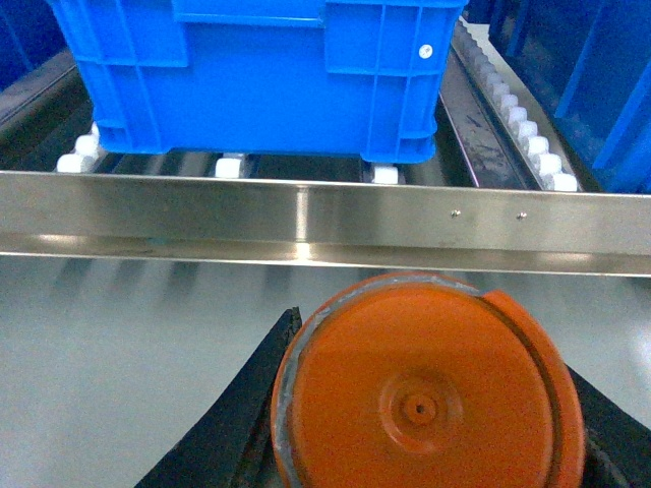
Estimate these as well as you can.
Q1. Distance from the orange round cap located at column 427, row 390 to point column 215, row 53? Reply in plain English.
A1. As the crow flies, point column 215, row 53 to the orange round cap located at column 427, row 390 is 31.3 cm.

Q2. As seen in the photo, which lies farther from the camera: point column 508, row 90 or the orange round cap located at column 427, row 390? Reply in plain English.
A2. Of the two, point column 508, row 90 and the orange round cap located at column 427, row 390, the farther is point column 508, row 90.

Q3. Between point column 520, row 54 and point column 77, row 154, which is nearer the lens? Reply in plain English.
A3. Point column 77, row 154 and point column 520, row 54 differ in depth, and the closer of them is point column 77, row 154.

